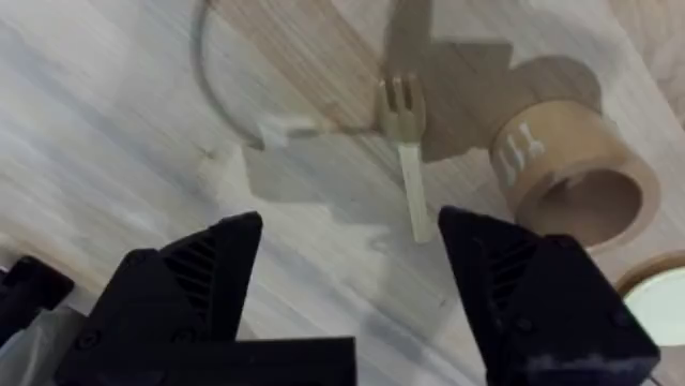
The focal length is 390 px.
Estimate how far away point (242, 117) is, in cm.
23.0
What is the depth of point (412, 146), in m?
0.225
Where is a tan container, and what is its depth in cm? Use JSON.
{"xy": [579, 186], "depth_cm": 20.4}
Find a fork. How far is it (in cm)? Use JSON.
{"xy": [400, 94], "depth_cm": 21.0}
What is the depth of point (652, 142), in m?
0.211
